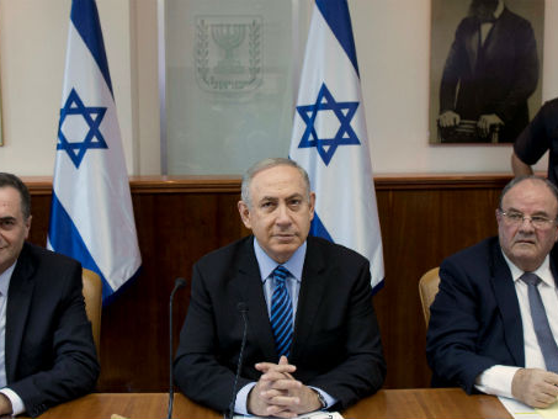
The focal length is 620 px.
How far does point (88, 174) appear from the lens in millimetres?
2985

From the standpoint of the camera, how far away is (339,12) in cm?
301

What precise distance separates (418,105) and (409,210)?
0.82 metres

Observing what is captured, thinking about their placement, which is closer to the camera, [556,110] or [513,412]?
[513,412]

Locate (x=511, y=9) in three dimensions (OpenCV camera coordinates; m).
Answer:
(1.45, -1.25, 3.91)

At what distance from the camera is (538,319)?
199 cm

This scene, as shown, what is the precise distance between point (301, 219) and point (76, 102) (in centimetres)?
160

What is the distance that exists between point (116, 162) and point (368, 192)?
1.27 metres

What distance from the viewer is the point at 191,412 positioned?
1.57 metres

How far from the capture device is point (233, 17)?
12.8 feet

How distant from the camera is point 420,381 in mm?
3619

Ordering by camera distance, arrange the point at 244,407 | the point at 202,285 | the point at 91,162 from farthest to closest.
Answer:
the point at 91,162 → the point at 202,285 → the point at 244,407

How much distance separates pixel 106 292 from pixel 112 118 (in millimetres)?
865

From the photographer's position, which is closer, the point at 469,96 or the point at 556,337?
the point at 556,337

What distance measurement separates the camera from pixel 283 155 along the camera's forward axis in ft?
13.1

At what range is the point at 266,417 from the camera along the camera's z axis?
1518mm

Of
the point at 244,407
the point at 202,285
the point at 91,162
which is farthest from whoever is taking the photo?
the point at 91,162

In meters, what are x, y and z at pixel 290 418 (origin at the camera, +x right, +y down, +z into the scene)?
(0.03, 0.51, 1.51)

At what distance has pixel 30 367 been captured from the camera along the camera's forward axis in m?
1.84

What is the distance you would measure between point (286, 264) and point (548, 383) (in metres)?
0.79

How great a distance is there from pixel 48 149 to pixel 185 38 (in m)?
1.10

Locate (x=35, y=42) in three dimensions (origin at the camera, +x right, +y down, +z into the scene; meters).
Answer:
(-1.47, -1.01, 3.68)

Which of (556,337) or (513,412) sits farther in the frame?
(556,337)
